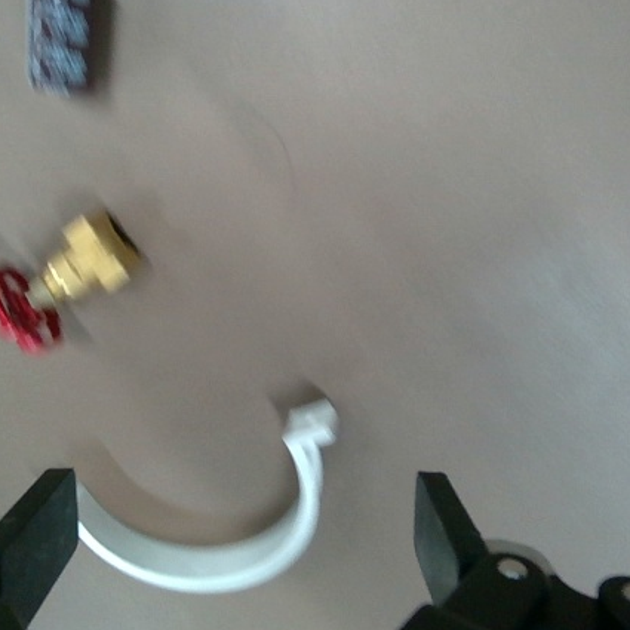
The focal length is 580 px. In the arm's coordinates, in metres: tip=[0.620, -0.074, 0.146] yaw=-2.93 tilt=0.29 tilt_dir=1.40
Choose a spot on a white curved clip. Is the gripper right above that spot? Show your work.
White curved clip: at (245, 564)
Going straight down, the gripper lands at: (293, 303)
Error right in the image ≈ -0.030 m
Error up in the image ≈ -0.170 m
Image right, in the arm's axes = (cos(yaw), sin(yaw)) = (cos(-2.93), sin(-2.93)) = (-0.978, -0.210)
Image up, in the arm's axes = (-sin(yaw), cos(yaw)) = (0.210, -0.978)
Move = error right × image right + error up × image up = -0.030 × (-0.978, -0.210) + (-0.170) × (0.210, -0.978) = (-0.006, 0.173) m
New position = tip + move = (0.620, -0.074) + (-0.006, 0.173) = (0.614, 0.099) m
Distance to move = √((-0.006)² + 0.173²) = 0.173 m
Lined up (within 0.02 m)? 0.173 ≥ 0.02, so no
